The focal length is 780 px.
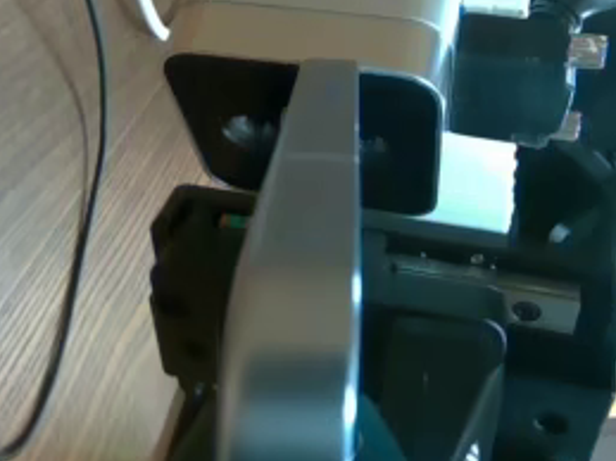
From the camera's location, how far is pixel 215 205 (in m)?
0.164

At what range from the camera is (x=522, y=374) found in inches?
6.83

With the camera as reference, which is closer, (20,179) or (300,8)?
(300,8)

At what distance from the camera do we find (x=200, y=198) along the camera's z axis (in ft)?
0.544

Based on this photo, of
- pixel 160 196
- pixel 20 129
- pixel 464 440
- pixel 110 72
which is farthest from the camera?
pixel 160 196

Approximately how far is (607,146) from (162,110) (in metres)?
0.348

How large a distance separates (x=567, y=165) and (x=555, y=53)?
11.3 centimetres

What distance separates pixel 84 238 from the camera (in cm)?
38.9

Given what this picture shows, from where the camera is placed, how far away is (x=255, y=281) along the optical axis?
0.066 meters

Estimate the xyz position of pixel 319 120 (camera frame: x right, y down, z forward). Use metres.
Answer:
(0.001, -0.013, 0.087)

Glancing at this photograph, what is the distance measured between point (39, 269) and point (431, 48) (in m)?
0.281

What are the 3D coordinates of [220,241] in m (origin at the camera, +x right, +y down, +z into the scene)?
(-0.018, 0.002, 0.158)

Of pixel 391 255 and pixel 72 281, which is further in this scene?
pixel 72 281

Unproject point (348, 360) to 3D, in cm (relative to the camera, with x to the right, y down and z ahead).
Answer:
(0.3, 1.0, 6.3)

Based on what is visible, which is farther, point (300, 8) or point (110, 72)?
point (110, 72)

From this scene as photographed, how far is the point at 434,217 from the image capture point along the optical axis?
15.7 centimetres

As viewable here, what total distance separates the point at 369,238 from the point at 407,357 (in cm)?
2.7

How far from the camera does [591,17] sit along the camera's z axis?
180 mm

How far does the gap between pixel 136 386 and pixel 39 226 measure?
0.159 meters

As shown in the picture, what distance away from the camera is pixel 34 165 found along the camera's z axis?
336 millimetres

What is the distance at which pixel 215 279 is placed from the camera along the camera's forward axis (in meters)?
0.160

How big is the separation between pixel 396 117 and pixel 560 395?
0.091 m

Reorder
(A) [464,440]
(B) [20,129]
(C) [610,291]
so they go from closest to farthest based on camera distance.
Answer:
(A) [464,440] → (C) [610,291] → (B) [20,129]
